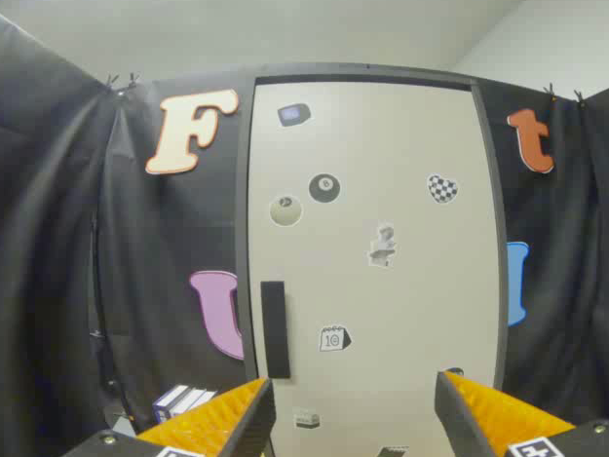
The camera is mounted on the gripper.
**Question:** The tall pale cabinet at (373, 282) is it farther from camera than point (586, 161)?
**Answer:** no

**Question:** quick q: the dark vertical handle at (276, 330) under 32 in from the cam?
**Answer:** yes

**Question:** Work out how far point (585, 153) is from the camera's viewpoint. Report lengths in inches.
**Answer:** 28.9 in

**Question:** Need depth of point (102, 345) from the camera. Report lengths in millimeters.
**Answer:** 822 mm

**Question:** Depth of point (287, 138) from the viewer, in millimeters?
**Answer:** 428 mm

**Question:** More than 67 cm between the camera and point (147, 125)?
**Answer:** yes

